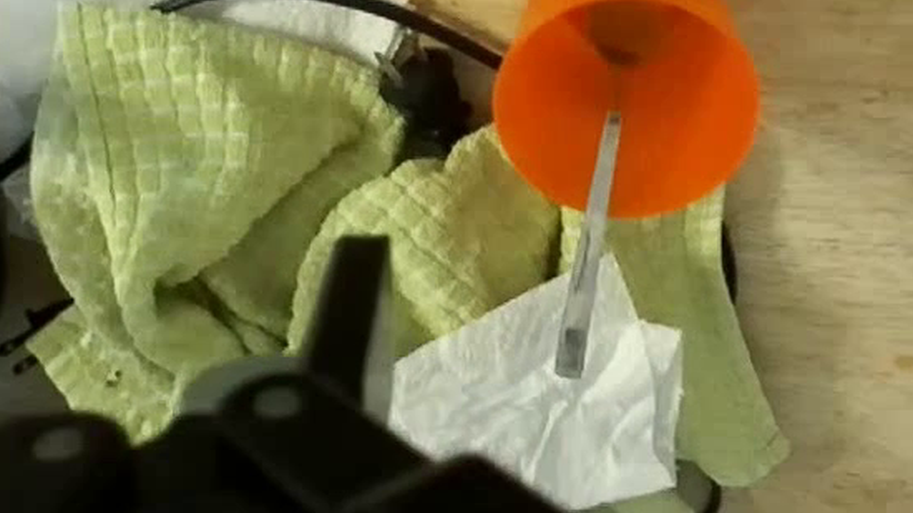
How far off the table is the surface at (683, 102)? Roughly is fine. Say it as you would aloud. three inches
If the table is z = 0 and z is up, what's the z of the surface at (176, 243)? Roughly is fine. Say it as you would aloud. three inches
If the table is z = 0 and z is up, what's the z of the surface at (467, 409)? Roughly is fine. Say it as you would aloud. three inches
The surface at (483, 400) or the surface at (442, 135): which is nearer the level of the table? the surface at (442, 135)
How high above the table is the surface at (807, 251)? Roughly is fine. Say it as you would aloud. zero inches
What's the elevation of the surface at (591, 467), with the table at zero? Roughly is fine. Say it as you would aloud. three inches
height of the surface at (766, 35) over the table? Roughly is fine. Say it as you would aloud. zero inches
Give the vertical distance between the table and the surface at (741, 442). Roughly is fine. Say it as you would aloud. one inch
